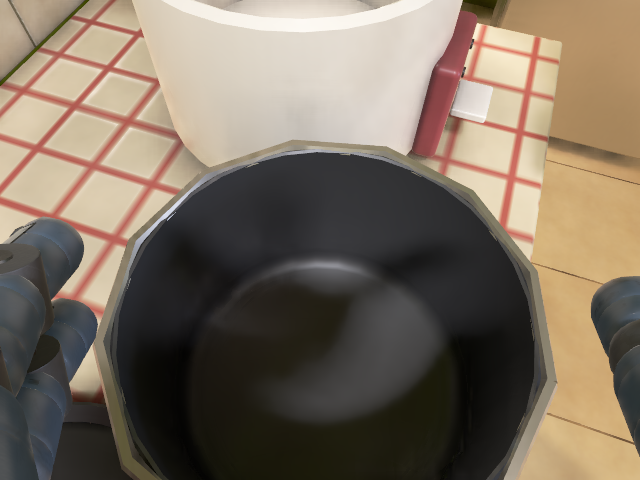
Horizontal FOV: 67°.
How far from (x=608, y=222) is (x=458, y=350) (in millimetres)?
1287

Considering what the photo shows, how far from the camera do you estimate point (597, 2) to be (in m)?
1.145

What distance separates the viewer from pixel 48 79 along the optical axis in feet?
1.623

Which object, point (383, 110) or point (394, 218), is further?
point (383, 110)

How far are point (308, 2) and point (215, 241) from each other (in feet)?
0.996

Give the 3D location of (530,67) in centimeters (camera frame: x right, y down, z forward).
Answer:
(22.6, -18.5, 51.8)

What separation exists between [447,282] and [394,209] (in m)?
0.061

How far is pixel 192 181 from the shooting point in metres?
0.269

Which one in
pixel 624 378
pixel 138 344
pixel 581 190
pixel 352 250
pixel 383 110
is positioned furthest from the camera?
pixel 581 190

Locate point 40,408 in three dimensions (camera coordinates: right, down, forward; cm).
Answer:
(-5.4, 3.3, 9.3)

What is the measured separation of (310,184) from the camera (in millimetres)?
309

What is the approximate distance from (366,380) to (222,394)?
0.327 feet

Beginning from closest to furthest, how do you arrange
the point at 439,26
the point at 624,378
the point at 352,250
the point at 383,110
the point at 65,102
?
1. the point at 624,378
2. the point at 439,26
3. the point at 383,110
4. the point at 352,250
5. the point at 65,102

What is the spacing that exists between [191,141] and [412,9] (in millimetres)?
207

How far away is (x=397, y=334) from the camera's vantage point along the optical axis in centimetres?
35.5

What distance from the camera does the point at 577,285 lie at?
1278mm

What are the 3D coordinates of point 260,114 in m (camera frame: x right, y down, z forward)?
(-0.041, -0.085, 0.328)

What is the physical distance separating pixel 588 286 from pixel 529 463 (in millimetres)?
499

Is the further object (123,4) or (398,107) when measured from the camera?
(123,4)

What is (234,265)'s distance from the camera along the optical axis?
350 mm

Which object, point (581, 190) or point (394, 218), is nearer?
point (394, 218)

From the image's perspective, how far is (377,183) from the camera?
11.84 inches

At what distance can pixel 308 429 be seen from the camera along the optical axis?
0.319 metres
